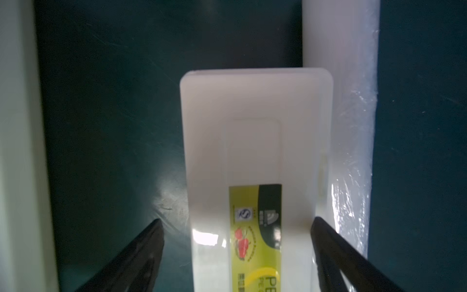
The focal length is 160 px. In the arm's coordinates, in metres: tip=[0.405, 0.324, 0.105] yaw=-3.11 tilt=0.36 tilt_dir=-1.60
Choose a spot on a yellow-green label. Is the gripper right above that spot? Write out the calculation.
Yellow-green label: pixel (255, 201)
Spot straight below the gripper: (234, 232)
Error right in the image ≈ 0.013 m
Error up in the image ≈ 0.018 m
Image right, in the arm's axes = (cos(yaw), sin(yaw)) = (cos(-3.11), sin(-3.11)) = (-1.000, -0.032)
Image up, in the arm's axes = (-sin(yaw), cos(yaw)) = (0.032, -1.000)
Move = error right * image right + error up * image up = 0.013 * (-1.000, -0.032) + 0.018 * (0.032, -1.000) = (-0.012, -0.018) m
Goal = tip + move = (0.405, 0.324) + (-0.012, -0.018) = (0.393, 0.306) m
Length of the move = sqrt((-0.012)^2 + (-0.018)^2) = 0.022 m
Lined up (within 0.02 m)? 0.022 >= 0.02, so no
